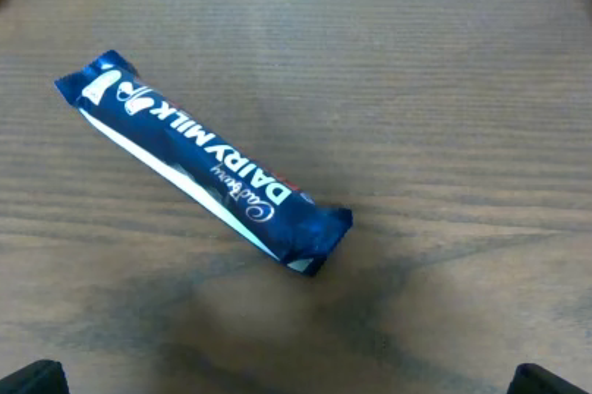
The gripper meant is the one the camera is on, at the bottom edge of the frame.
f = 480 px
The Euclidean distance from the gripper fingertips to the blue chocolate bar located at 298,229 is 10 cm.
